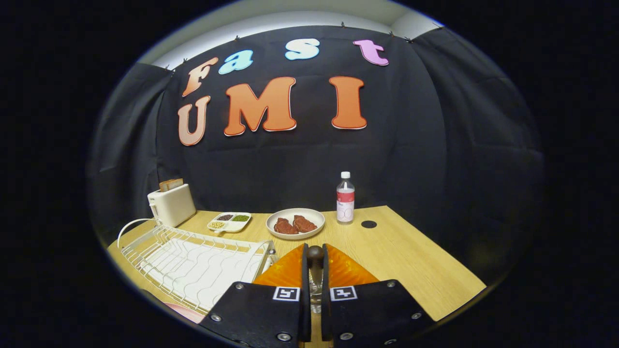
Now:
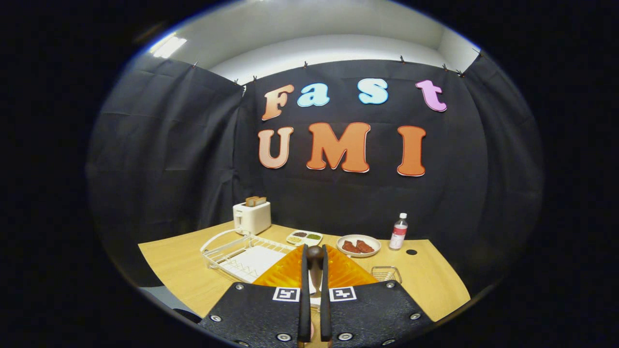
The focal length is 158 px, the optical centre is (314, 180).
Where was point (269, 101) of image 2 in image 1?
[192, 77]
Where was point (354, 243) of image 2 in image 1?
[290, 221]
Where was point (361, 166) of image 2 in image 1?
[286, 122]
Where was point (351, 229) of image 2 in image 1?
[285, 203]
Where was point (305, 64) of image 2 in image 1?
[236, 37]
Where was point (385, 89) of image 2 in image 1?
[316, 46]
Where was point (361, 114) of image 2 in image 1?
[286, 70]
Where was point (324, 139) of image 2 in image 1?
[242, 100]
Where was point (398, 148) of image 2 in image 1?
[330, 100]
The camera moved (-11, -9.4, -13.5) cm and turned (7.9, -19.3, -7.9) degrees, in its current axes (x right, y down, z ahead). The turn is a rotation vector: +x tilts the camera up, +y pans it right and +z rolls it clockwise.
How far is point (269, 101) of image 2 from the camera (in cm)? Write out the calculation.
Same point in image 1: (192, 77)
Lens distortion: too large to triangulate
Estimated depth: about 99.3 cm
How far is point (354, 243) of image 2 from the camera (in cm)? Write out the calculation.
Same point in image 1: (290, 221)
Lens distortion: too large to triangulate
Estimated depth: about 62.0 cm
